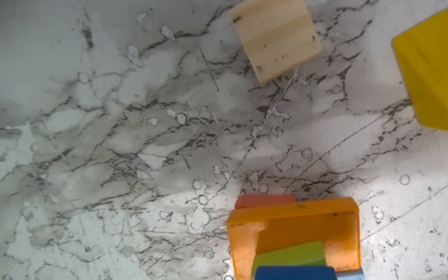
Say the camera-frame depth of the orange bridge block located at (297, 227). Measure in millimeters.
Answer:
109 mm.
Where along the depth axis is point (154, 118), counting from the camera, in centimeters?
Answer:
14.8 cm.
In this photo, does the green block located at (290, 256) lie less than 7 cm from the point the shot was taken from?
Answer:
No.
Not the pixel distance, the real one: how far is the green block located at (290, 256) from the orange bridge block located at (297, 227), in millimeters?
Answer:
12 mm.
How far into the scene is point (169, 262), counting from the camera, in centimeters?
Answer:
16.0 cm.
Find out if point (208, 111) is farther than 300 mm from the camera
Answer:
No.
